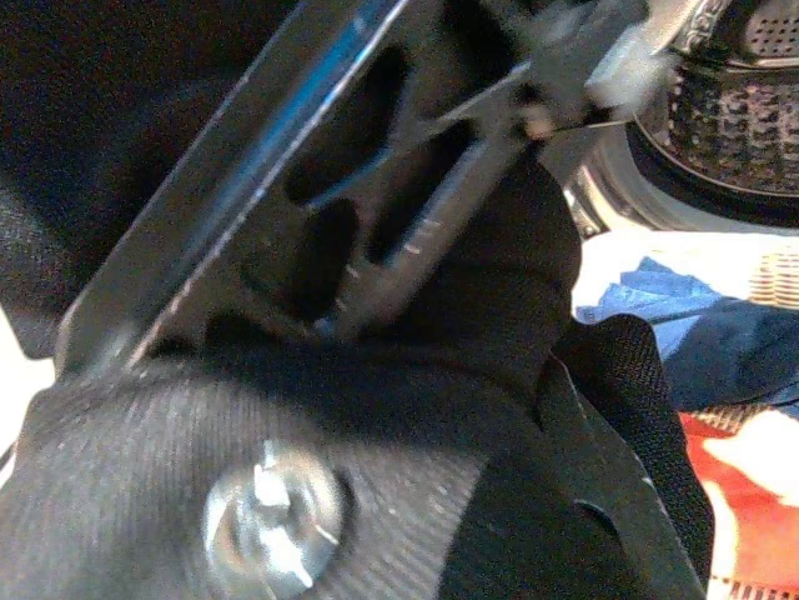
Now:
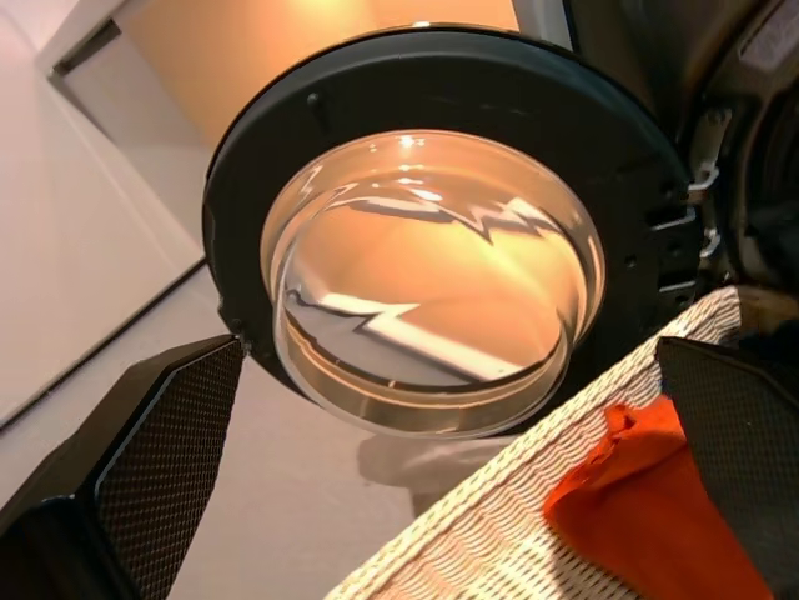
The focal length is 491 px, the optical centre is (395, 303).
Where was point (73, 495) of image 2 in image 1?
on the gripper
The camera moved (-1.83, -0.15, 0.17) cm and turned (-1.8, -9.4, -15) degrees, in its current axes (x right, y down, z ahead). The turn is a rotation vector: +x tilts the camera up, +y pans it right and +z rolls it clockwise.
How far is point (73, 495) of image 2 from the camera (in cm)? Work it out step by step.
Match in image 1: it moves with the camera, so can't triangulate
Depth by eye ≈ 5.8 cm
